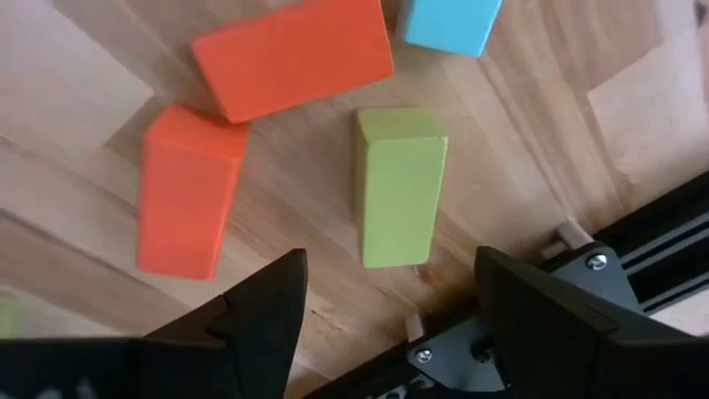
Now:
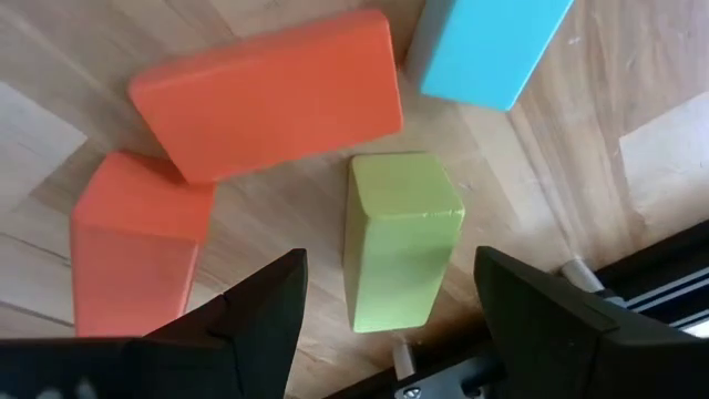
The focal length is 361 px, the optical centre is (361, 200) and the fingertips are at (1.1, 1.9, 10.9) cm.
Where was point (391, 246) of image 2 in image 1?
[389, 170]
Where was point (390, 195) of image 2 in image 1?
[387, 128]
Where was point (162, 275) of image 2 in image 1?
[208, 193]
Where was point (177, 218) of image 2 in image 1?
[221, 145]
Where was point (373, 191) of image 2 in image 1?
[373, 125]
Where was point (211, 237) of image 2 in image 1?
[242, 183]
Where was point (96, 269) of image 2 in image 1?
[162, 185]
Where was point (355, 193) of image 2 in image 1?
[359, 134]
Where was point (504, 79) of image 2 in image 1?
[470, 27]
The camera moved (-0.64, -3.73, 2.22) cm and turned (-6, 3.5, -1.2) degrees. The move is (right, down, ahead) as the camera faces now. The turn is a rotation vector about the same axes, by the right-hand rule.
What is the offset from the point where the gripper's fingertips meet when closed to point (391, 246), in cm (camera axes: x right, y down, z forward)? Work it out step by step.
In image 1: (389, 170)
Lens distortion: small
Corrected for the turn = (389, 170) rotated by (6, -3.5, 1.2) degrees = (368, 132)
Disparity in y = 132 - 246 = -114 px
Pixels from centre = 132 - 200 = -68 px
Depth = (focal length · move down - pixels from centre · move ahead) / disparity = (361 · (-3.73) - (-68) · 2.22) / (-114) = (-1346.53 - (-150.96)) / (-114) = -1195.57 / (-114) = 10.5 cm
Right of the camera = (x - centre x) · depth / focal length = (391 - 361) · 10.5 / 361 = 0.9 cm
Down from the camera = (y - centre y) · depth / focal length = (246 - 200) · 10.5 / 361 = 1.3 cm
From the fingertips = (right, down, depth) - fingertips = (0.9, 1.3, 10.5) - (1.1, 1.9, 10.9) = (-0.2, -0.6, -0.4) cm
Is that point where the fingertips would close? yes
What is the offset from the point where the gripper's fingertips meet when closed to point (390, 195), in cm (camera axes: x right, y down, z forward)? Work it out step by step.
In image 1: (387, 128)
Lens distortion: small
Corrected for the turn = (387, 128) rotated by (6, -3.5, 1.2) degrees = (367, 88)
Disparity in y = 88 - 195 = -107 px
Pixels from centre = 88 - 200 = -112 px
Depth = (focal length · move down - pixels from centre · move ahead) / disparity = (361 · (-3.73) - (-112) · 2.22) / (-107) = (-1346.53 - (-248.64)) / (-107) = -1097.89 / (-107) = 10.3 cm
Right of the camera = (x - centre x) · depth / focal length = (390 - 361) · 10.3 / 361 = 0.8 cm
Down from the camera = (y - centre y) · depth / focal length = (195 - 200) · 10.3 / 361 = -0.1 cm
From the fingertips = (right, down, depth) - fingertips = (0.8, -0.1, 10.3) - (1.1, 1.9, 10.9) = (-0.3, -2.0, -0.6) cm
Is that point where the fingertips would close? no
